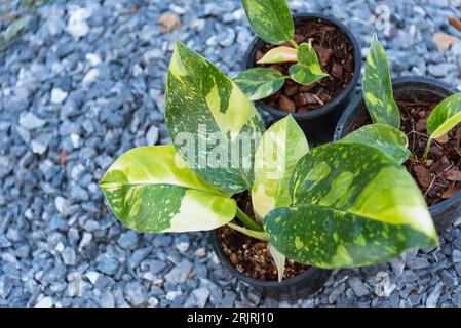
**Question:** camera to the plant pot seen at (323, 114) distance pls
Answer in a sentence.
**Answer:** The camera is 90.3 centimeters from the plant pot seen at (323, 114).

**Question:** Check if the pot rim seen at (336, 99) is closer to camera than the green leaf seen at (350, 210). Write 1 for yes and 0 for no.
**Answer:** 0

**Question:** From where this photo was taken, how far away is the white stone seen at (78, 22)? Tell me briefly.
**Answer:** It's roughly 107.8 centimeters from the lens.

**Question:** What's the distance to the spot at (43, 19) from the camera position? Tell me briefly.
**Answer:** Close to 109.5 centimeters.

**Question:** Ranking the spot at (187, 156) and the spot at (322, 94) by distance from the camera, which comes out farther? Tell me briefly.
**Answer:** I think the spot at (322, 94).

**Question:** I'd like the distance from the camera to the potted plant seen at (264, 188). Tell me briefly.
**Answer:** Somewhere near 78.9 centimeters.

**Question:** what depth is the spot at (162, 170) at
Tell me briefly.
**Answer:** It's 79.4 centimeters away.

